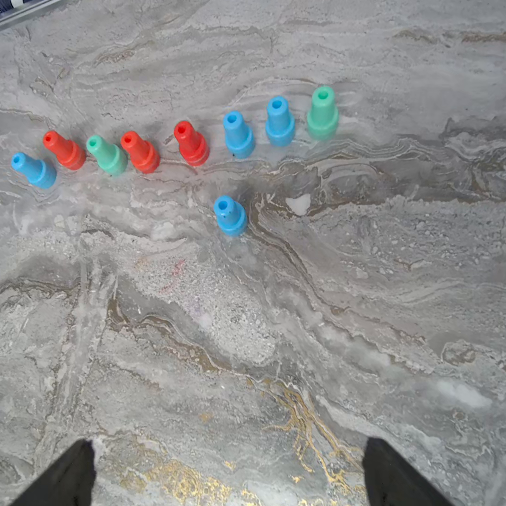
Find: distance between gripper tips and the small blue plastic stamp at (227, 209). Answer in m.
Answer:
approximately 0.186 meters
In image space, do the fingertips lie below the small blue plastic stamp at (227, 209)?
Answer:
yes
